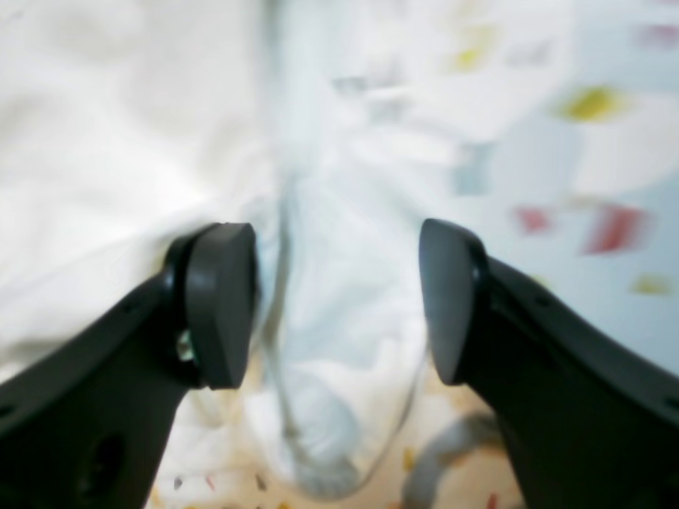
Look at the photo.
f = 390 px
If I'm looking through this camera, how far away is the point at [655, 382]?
56 mm
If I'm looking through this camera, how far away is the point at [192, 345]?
84 mm
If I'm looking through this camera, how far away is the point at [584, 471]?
61 mm
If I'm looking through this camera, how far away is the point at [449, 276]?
92 mm
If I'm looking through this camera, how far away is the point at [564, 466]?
65 mm
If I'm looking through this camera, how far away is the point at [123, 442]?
68 mm
